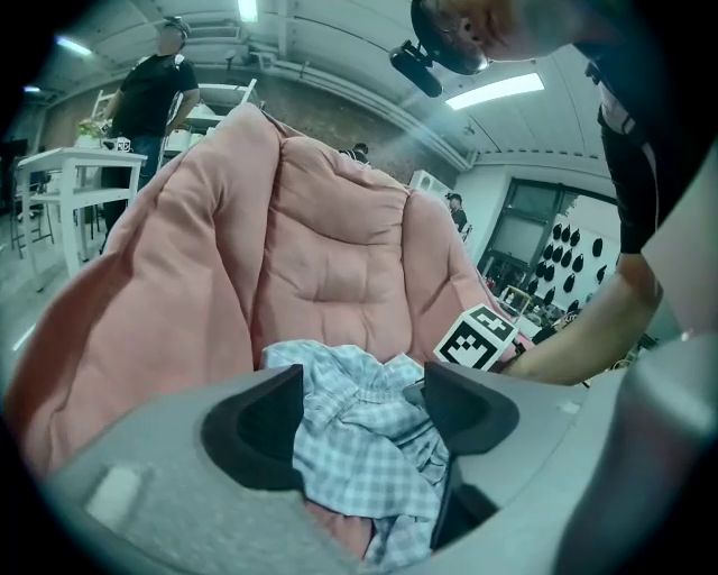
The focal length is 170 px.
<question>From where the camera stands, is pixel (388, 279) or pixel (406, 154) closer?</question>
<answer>Pixel (388, 279)</answer>
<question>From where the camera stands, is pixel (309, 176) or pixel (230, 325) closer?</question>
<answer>Pixel (230, 325)</answer>
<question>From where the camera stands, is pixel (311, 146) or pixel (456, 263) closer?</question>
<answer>Pixel (311, 146)</answer>
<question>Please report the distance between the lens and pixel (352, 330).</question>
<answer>About 13.8in</answer>
